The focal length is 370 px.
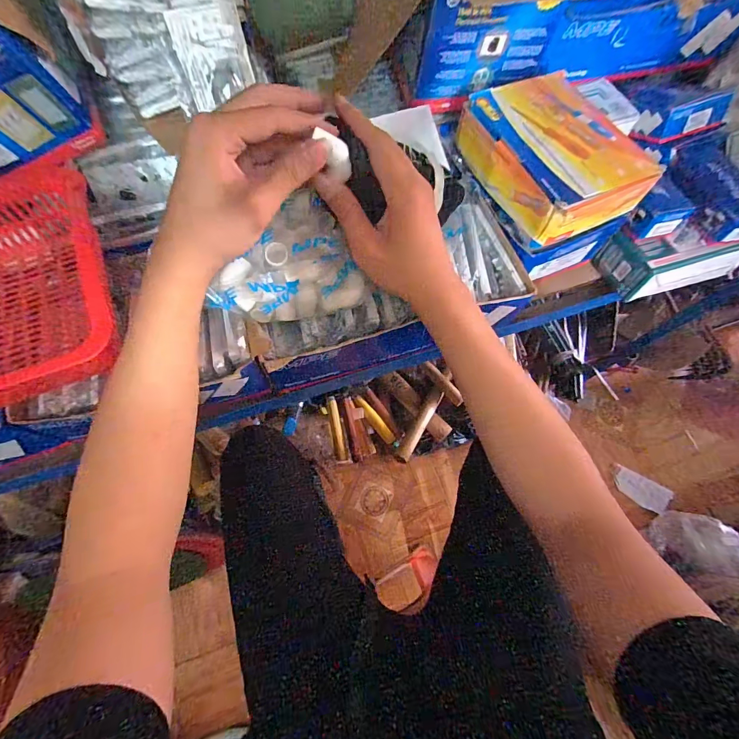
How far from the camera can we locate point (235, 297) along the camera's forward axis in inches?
13.27

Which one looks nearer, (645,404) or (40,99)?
(40,99)

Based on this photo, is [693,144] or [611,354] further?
[611,354]

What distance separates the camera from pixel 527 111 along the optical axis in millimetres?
403

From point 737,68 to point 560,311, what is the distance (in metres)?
0.375

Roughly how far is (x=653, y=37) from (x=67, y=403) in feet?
2.526

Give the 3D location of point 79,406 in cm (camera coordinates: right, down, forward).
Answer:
(-26.7, 3.4, 34.3)

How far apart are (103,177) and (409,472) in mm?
944

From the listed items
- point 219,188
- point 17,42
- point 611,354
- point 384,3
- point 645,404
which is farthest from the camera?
point 645,404

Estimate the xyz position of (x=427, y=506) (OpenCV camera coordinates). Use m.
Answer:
(0.166, 0.391, 1.061)

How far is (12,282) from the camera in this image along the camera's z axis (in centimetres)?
36.6

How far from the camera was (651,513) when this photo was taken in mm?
1048

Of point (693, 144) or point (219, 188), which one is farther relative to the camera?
point (693, 144)

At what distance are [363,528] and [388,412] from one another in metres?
0.357

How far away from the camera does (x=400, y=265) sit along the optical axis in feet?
1.070

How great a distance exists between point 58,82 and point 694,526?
1.340m

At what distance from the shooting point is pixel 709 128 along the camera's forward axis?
1.521 ft

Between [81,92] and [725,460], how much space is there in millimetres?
1758

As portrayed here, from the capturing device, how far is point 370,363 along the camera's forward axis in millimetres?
931

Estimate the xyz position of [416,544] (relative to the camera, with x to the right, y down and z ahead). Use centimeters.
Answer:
(12.9, 47.9, 102.1)

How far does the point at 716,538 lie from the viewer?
840mm

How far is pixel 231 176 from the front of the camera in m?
0.263

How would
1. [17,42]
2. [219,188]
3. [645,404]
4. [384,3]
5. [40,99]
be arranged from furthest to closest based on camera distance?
[645,404] > [384,3] > [40,99] > [17,42] > [219,188]
